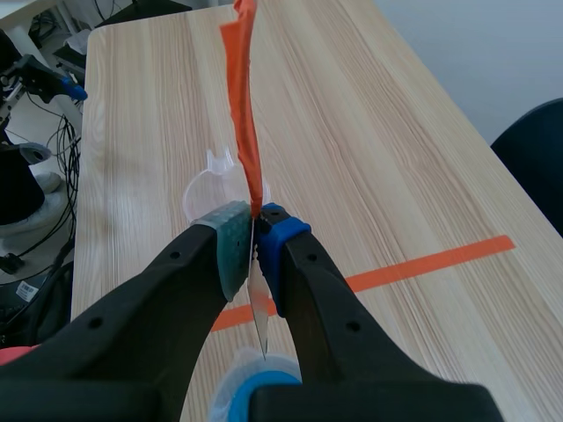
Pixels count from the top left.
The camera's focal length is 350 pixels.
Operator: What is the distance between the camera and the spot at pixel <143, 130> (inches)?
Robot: 22.6 inches.
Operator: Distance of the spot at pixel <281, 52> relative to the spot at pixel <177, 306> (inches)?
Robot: 26.9 inches.
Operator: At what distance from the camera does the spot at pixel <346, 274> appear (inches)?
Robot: 16.5 inches.
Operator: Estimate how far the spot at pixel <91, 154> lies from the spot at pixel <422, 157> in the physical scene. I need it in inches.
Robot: 20.5 inches.
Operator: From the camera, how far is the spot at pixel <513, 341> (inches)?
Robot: 14.4 inches.
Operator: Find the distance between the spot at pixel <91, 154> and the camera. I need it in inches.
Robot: 21.6 inches.
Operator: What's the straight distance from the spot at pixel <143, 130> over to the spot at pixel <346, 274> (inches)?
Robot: 16.0 inches.
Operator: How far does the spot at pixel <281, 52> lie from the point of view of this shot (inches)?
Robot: 26.6 inches.
